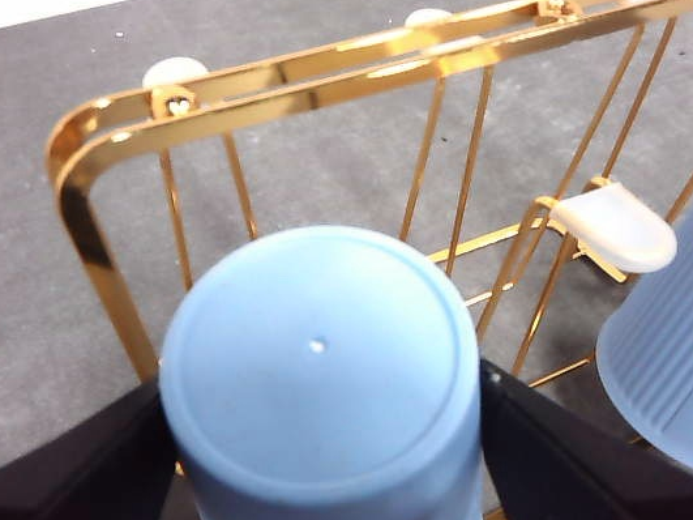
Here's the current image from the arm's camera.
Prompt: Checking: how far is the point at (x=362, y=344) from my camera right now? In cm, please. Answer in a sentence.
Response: From the viewpoint of this photo, the point at (x=362, y=344) is 10 cm away.

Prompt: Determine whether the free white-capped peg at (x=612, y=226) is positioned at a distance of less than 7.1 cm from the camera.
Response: no

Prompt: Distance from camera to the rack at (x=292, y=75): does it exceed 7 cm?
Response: yes

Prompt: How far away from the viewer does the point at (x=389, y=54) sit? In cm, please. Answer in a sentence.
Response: The point at (x=389, y=54) sits 13 cm from the camera.

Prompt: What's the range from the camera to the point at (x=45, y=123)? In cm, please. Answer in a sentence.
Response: Seen from the camera, the point at (x=45, y=123) lies at a depth of 39 cm.

